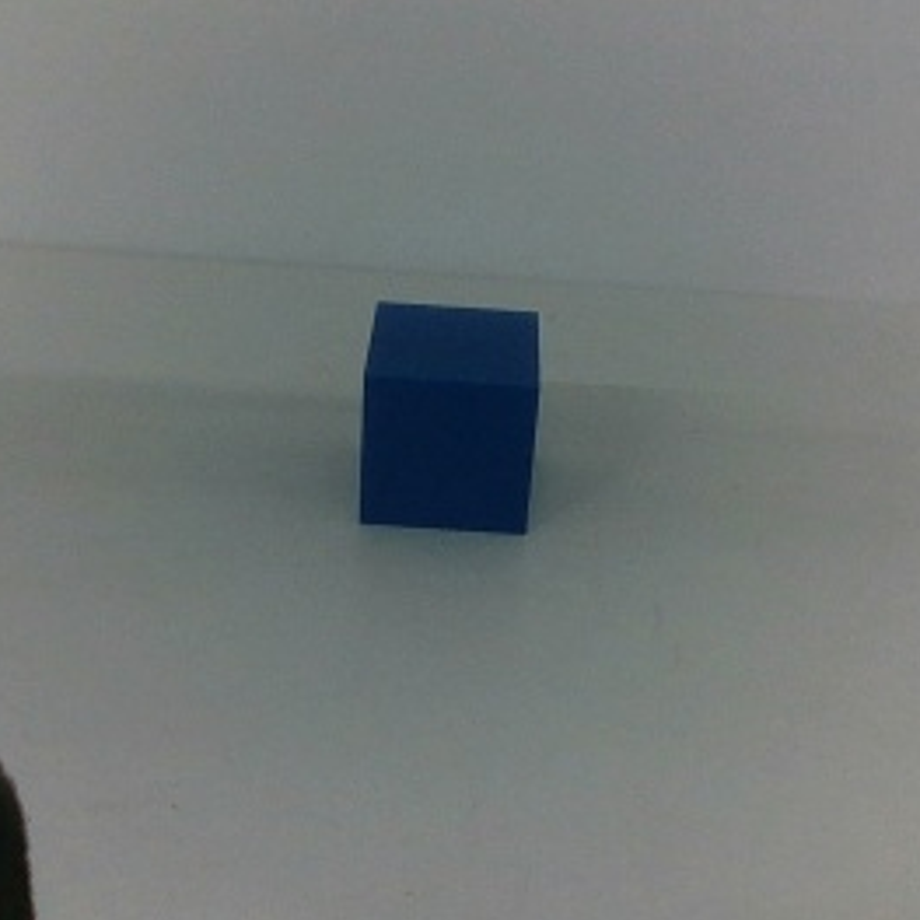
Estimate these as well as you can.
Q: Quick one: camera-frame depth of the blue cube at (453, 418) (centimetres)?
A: 45.6
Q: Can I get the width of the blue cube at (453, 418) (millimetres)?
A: 50
